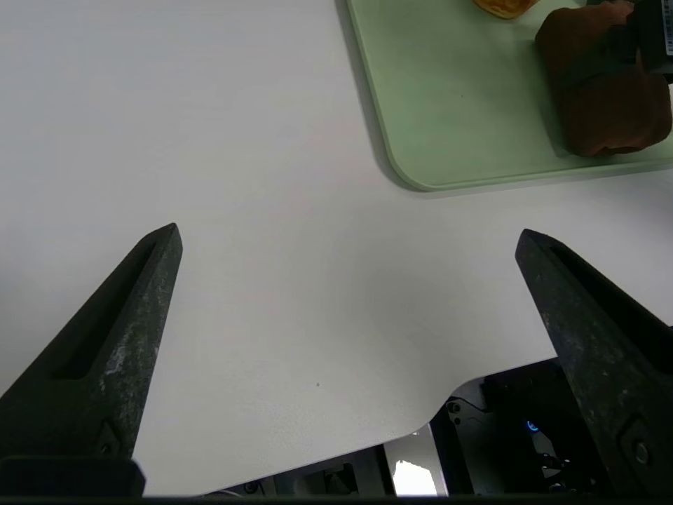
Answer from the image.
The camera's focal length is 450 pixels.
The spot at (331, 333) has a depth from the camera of 0.309 metres.
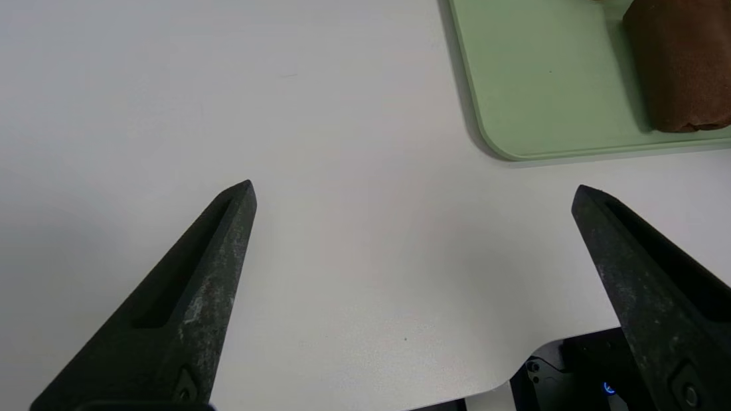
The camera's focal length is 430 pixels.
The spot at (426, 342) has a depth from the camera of 0.302 metres.
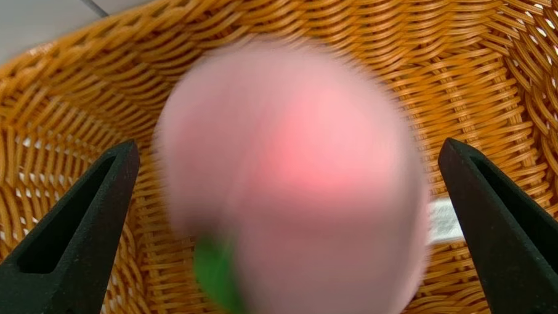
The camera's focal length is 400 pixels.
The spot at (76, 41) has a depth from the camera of 0.168 metres.
